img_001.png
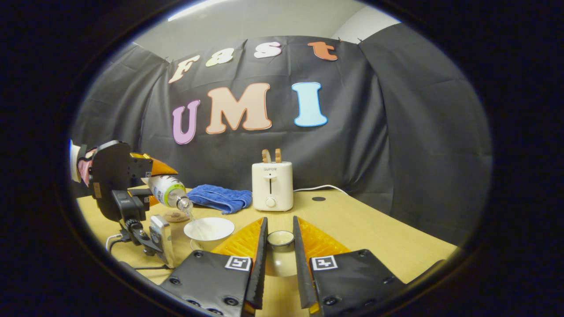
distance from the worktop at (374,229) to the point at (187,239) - 427 mm
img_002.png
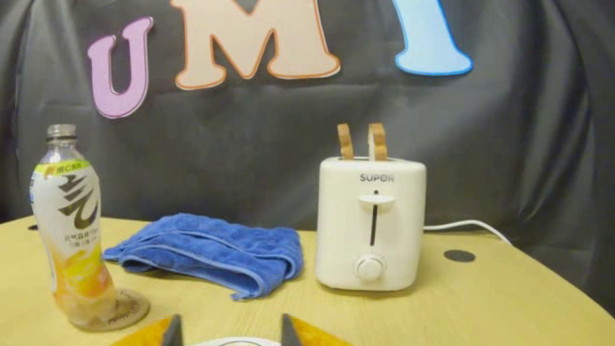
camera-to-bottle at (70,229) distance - 191 mm
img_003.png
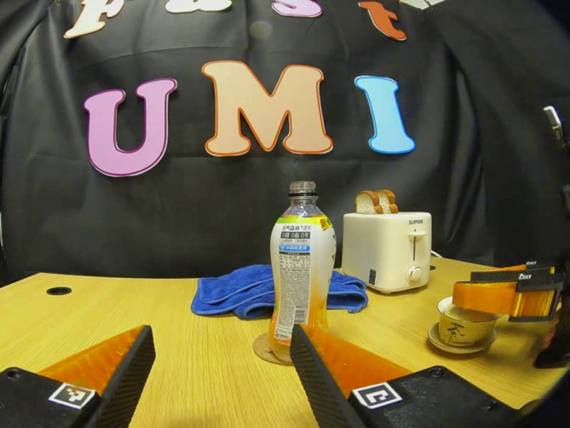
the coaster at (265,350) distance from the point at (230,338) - 60 mm
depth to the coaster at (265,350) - 293 mm
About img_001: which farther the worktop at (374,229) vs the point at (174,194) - The worktop at (374,229)
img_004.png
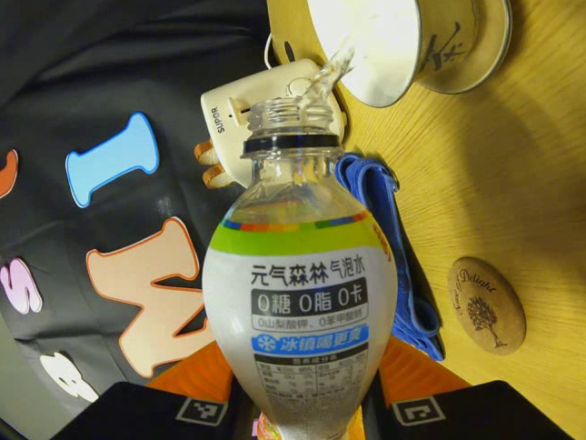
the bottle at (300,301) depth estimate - 72 mm
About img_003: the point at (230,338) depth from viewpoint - 328 mm
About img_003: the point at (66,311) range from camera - 323 mm
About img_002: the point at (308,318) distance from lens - 285 mm
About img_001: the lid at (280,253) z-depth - 103 mm
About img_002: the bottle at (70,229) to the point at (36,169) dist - 73 mm
